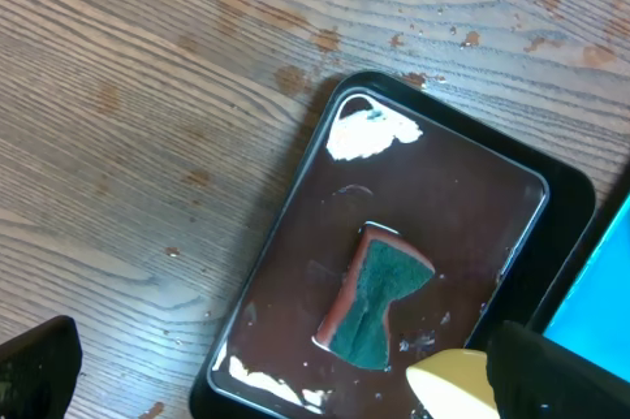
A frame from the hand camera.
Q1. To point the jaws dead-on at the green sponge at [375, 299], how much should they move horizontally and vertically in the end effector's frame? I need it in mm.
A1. Right by 63 mm, down by 126 mm.

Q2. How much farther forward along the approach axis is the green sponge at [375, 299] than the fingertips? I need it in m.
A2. About 0.161 m.

